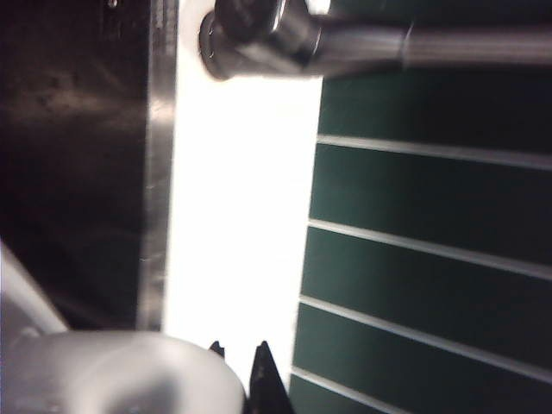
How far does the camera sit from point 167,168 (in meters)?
0.267

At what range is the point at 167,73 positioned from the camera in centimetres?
25.1

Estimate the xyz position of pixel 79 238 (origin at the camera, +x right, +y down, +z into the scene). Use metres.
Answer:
(-0.141, 0.023, 0.276)

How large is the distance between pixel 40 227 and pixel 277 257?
0.635 ft

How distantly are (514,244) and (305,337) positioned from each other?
201 mm

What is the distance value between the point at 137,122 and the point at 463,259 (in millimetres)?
258

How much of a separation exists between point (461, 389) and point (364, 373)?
0.081m

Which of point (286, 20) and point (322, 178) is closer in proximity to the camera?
point (286, 20)

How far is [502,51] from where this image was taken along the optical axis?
211 millimetres

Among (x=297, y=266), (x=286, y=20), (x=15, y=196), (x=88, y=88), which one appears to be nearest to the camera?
(x=286, y=20)

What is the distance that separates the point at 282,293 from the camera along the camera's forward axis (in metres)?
0.374

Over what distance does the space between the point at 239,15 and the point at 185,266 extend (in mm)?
191

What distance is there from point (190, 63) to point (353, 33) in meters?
0.114

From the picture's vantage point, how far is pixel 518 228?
0.288 m

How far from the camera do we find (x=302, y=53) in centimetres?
24.8

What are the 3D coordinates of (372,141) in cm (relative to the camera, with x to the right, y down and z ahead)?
(7.6, -5.4, 32.8)

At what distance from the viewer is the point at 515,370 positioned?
0.991ft

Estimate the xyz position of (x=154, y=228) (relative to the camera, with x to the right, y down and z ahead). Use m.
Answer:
(-0.085, 0.015, 0.266)

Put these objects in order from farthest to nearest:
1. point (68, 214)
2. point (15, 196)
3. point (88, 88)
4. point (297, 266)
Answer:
point (297, 266) → point (15, 196) → point (68, 214) → point (88, 88)

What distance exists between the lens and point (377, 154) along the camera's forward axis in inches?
12.90

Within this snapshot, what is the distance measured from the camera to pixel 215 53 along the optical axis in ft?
0.935

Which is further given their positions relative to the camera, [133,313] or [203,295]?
[203,295]
